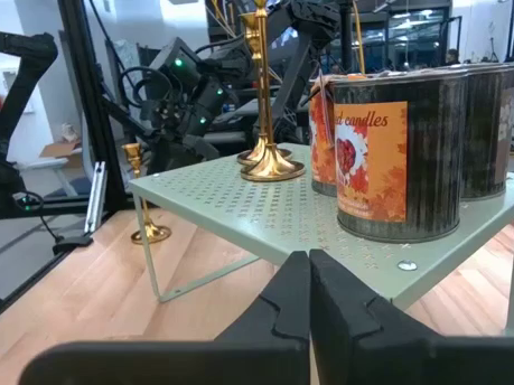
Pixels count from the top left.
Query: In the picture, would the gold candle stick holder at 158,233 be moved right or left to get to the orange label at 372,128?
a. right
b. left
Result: a.
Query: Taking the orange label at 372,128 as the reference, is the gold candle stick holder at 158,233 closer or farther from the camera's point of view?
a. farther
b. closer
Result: a.
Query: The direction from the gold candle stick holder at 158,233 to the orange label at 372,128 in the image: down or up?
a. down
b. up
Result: b.
